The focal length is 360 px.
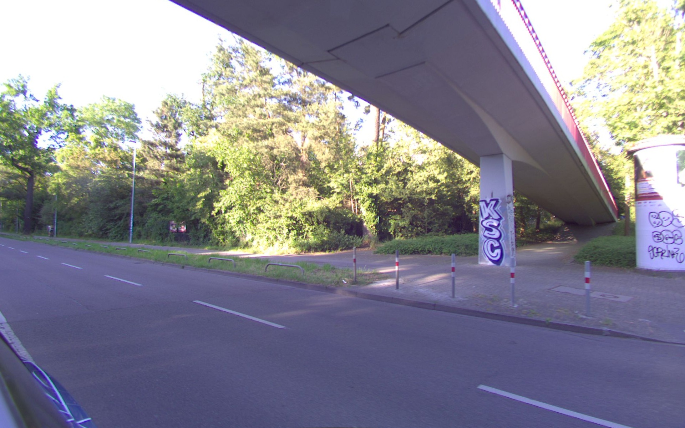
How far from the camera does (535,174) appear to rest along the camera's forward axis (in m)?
16.7

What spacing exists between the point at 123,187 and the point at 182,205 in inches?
488

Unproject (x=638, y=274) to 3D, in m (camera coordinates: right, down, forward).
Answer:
(9.30, 1.84, 10.98)

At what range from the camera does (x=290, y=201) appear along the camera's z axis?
19622 mm

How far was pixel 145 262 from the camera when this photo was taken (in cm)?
1733

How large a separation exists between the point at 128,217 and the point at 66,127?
1007 inches

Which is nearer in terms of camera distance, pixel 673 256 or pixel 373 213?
pixel 673 256

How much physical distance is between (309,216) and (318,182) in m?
4.47

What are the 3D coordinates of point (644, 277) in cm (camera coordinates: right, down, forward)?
(907, 185, 1050)

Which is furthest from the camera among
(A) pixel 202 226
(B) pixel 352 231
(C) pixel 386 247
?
(A) pixel 202 226

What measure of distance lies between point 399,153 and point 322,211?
581 centimetres

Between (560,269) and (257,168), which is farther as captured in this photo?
(257,168)

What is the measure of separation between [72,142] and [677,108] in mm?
53817

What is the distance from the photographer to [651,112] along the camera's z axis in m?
12.7

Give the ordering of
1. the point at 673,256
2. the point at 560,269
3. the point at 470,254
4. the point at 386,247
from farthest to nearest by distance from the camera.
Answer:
1. the point at 386,247
2. the point at 470,254
3. the point at 560,269
4. the point at 673,256

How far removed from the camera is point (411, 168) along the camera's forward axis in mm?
22253

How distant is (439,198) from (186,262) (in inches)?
680

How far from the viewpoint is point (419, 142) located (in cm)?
2123

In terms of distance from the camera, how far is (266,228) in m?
19.5

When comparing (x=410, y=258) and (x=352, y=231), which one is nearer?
(x=410, y=258)

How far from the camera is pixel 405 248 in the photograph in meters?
17.4

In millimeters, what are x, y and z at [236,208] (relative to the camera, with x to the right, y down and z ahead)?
(-5641, -225, 19906)

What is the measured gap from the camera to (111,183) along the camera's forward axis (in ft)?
114
